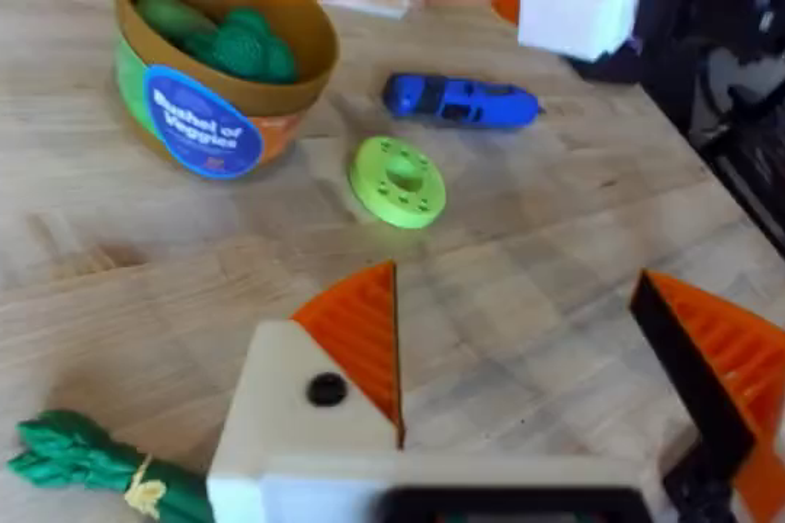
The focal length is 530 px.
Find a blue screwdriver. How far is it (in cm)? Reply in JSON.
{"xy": [460, 100], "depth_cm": 53.1}
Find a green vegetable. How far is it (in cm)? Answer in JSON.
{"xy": [79, 462], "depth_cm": 23.5}
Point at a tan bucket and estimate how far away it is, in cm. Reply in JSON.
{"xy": [210, 124], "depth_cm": 32.0}
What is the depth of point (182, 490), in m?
0.249
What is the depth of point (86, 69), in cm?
37.5
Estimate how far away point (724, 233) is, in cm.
79.0
